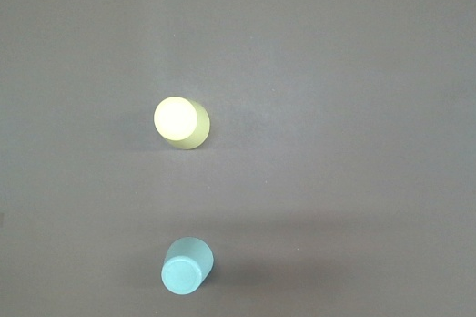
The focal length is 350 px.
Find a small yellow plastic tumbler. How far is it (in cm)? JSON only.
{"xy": [180, 119], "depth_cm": 45.8}
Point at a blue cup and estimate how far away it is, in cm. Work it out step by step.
Location: (188, 261)
Opposite edges: (167, 252), (205, 278)
Span in pixels = sqrt((205 - 167)^2 + (278 - 252)^2) = 46 px
Physical span ≈ 6.7 cm
Depth = focal length * physical span / span in pixels = 350 * 6.7 / 46 = 51.0 cm
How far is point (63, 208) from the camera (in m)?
0.561
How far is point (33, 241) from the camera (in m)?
0.570
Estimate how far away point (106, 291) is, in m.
0.580
